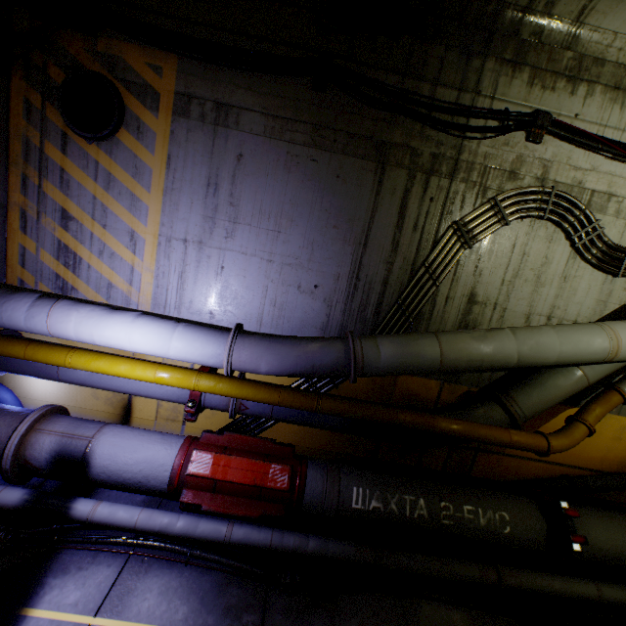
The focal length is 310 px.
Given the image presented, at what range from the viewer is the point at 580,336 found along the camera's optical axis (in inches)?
144

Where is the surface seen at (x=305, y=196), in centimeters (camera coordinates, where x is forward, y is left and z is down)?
(441, 10, -165)

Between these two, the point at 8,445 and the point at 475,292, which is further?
the point at 475,292

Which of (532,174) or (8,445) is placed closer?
(8,445)

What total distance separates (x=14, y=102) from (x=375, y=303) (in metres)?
5.57

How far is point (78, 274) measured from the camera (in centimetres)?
456

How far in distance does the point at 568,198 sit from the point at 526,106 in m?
1.39

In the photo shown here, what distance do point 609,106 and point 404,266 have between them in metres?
3.44

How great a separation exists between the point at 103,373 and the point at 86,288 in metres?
1.61

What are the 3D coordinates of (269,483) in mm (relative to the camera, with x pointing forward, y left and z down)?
(3846, 535, 2097)

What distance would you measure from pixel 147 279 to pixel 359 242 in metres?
3.15

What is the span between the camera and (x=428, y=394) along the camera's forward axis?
5.02m

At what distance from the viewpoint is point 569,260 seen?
4.65m

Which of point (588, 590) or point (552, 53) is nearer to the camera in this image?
point (588, 590)

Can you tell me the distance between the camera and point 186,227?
4.46 m

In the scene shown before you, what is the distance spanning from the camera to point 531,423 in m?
5.15

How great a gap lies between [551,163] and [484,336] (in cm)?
280

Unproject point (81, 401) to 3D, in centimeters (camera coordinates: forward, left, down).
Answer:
(495, 365, 140)

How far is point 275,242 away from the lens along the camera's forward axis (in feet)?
14.8

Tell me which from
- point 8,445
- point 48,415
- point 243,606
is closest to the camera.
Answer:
point 243,606

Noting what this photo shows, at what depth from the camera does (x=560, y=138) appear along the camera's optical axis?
429 cm

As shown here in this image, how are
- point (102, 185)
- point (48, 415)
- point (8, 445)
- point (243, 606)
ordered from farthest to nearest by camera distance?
point (102, 185) > point (48, 415) > point (8, 445) > point (243, 606)

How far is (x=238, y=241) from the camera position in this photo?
14.8 ft
